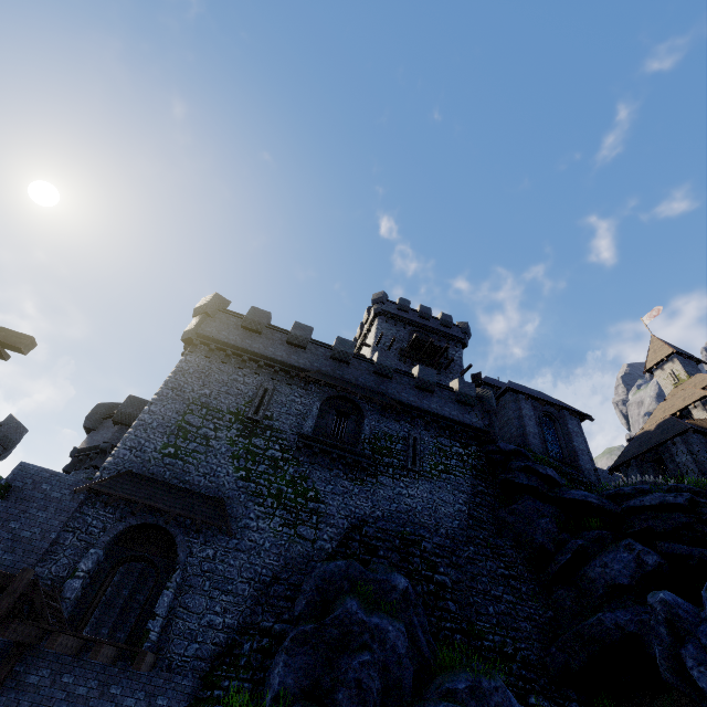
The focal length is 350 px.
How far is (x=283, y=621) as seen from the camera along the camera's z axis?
43.1 feet

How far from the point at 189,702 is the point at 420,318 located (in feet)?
110

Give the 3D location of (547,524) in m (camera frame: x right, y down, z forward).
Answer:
(10.18, 8.96, 18.56)

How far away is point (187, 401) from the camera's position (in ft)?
61.2

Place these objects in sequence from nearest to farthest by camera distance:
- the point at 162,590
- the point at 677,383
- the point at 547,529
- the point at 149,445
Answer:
the point at 162,590 < the point at 149,445 < the point at 547,529 < the point at 677,383

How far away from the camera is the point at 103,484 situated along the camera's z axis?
47.5 ft

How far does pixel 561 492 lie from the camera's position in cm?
2009

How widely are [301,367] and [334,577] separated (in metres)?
11.7

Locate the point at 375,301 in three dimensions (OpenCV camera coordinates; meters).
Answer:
(2.34, -5.71, 38.47)

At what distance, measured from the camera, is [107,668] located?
11578 mm

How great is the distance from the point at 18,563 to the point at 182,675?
7.05m

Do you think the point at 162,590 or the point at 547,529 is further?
the point at 547,529

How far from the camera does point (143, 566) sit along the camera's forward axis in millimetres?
18188

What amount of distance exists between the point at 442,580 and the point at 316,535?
6.03m

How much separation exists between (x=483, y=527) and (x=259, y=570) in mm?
11537

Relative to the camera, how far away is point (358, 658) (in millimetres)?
10438

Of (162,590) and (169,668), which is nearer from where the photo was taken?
(169,668)

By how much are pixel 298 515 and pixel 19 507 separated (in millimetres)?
10843

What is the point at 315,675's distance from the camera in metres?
10.5

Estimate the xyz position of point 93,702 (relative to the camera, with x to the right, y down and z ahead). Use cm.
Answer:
(-812, 1088, 1103)

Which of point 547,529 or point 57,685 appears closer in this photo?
point 57,685

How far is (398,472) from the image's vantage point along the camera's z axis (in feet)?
64.4

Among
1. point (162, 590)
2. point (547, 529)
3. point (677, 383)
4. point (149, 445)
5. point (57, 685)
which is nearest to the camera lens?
point (57, 685)
